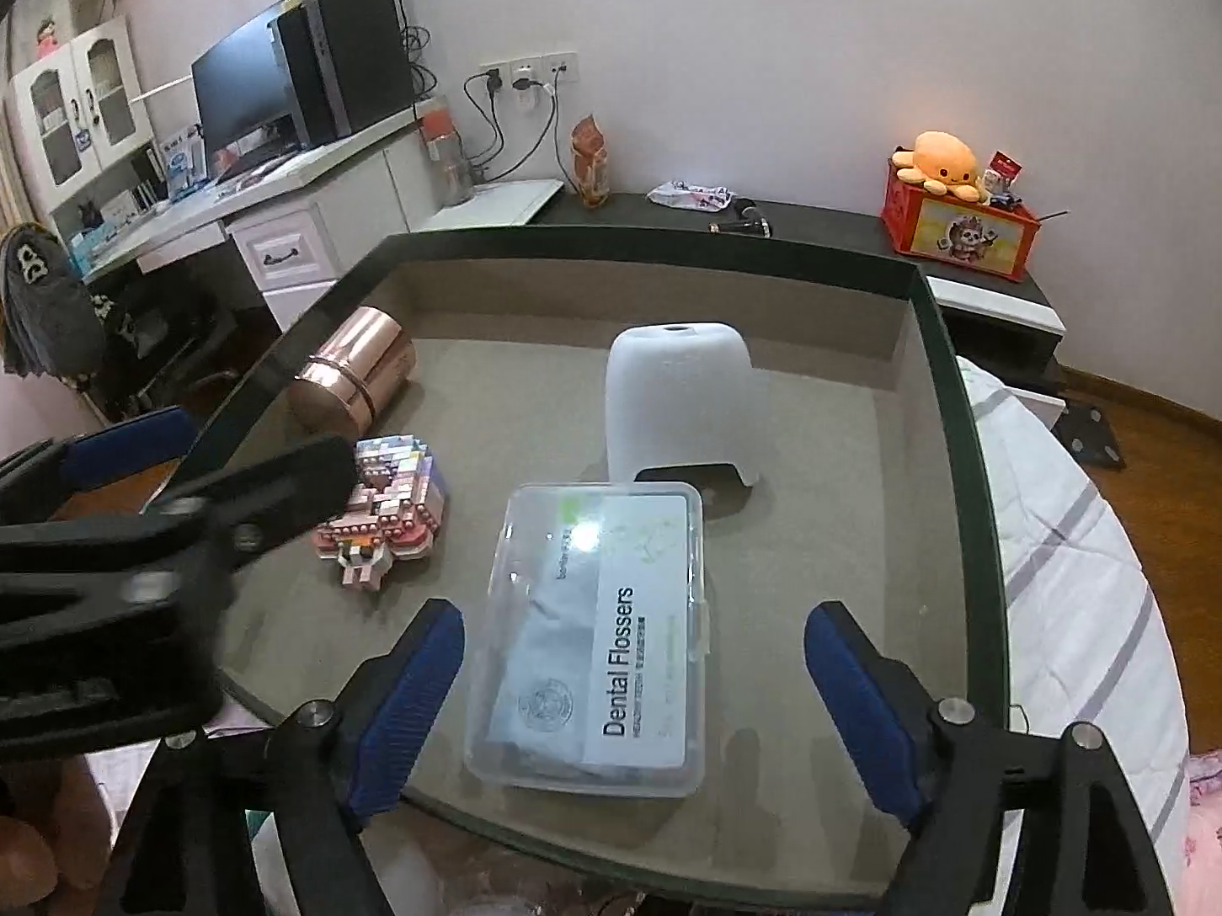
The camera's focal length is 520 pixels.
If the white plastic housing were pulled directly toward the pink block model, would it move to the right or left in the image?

Left

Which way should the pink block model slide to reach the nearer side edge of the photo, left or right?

Left

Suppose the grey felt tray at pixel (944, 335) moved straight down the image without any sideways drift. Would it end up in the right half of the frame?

Yes

